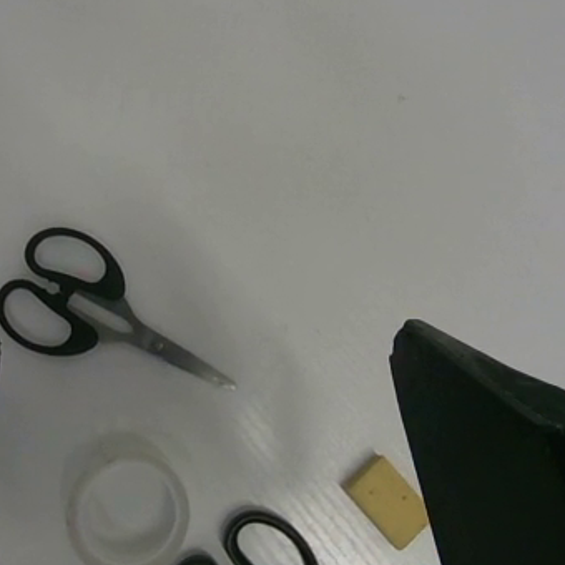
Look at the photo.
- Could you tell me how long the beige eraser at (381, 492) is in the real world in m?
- At its longest, the beige eraser at (381, 492) measures roughly 0.035 metres.
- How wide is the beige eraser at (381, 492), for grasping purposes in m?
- The beige eraser at (381, 492) is approximately 0.021 metres in width.
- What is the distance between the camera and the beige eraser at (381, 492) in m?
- The estimated depth of the beige eraser at (381, 492) from the camera is 0.274 metres.
